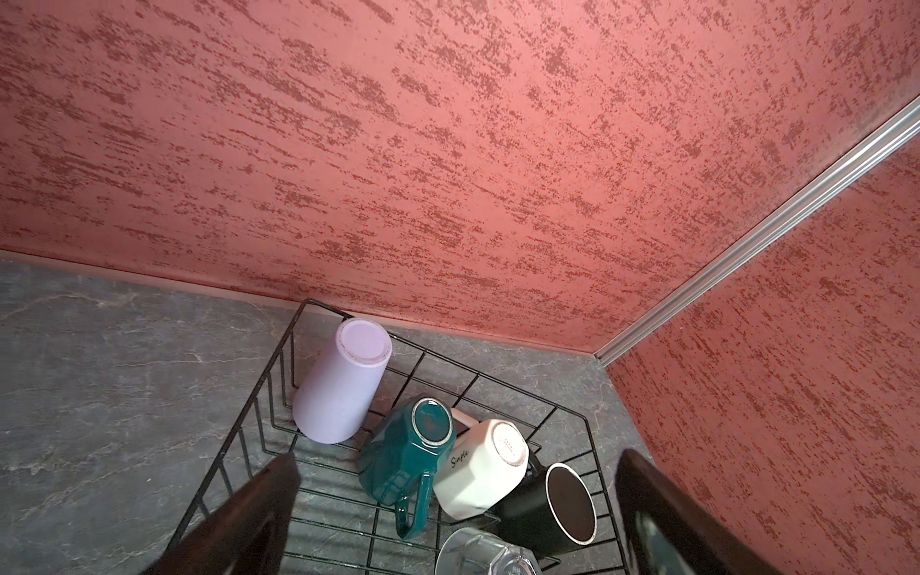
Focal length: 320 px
Question: Would you disagree or agree that, from the camera's view, the black ceramic mug is not on the gripper's left?
Answer: agree

Question: When laying out callouts, which side of the lavender tumbler, right or left, is nearer the gripper?
Answer: right

Question: After mirroring the image left-to-right, on which side of the gripper, left or right, would the black ceramic mug sit?
Answer: left

